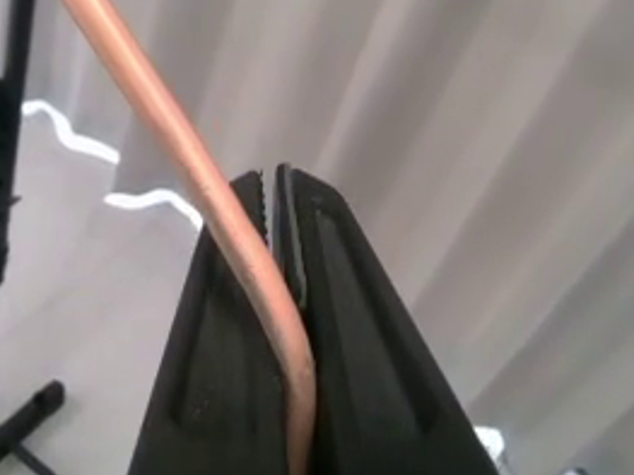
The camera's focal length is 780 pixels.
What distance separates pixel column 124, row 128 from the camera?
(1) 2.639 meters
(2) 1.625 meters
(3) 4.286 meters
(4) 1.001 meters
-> 2
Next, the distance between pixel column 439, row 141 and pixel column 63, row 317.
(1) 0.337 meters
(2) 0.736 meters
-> 2
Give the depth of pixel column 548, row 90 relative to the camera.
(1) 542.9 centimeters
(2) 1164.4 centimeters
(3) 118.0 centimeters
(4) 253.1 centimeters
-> 3
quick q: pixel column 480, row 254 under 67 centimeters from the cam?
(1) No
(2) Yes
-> 1
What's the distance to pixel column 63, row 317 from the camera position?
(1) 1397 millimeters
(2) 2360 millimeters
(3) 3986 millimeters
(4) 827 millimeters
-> 1
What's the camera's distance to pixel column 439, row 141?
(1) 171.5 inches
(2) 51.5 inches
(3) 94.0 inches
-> 2
